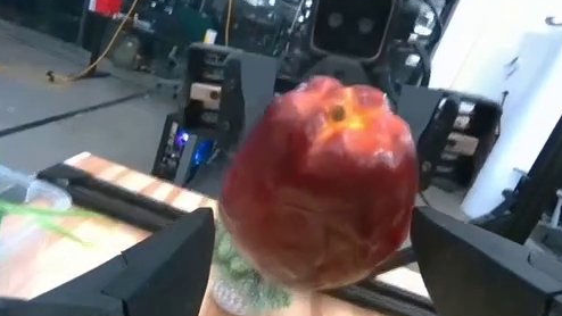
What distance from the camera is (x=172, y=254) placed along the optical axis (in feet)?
0.243

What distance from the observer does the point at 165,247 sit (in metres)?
0.077

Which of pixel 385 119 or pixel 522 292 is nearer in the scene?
pixel 522 292

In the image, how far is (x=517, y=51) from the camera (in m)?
3.623

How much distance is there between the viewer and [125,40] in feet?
13.760

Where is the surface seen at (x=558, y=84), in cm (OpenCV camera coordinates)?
(264.8, -70.1, 345.6)

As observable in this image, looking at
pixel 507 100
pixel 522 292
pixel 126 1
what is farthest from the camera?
pixel 126 1

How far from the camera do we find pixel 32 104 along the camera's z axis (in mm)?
2994

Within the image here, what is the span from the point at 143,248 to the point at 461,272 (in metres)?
0.070

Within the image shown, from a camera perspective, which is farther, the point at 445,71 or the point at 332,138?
the point at 445,71

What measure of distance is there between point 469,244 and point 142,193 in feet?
2.287

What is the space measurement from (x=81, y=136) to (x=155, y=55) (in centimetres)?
186.6

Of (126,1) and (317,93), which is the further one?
(126,1)

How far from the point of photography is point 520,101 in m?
3.668

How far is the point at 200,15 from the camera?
13.192 feet

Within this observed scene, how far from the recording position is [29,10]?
14.777 feet

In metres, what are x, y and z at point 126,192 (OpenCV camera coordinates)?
(-0.278, 0.063, 0.666)

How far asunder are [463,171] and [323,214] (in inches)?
5.57

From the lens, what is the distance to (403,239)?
12.6cm

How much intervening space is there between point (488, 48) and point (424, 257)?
4.325 meters

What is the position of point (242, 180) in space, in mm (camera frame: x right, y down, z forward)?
(-13, 8, 127)

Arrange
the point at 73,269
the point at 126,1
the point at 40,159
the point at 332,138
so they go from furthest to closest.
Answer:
the point at 126,1
the point at 40,159
the point at 73,269
the point at 332,138

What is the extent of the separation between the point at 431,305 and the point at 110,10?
176.25 inches
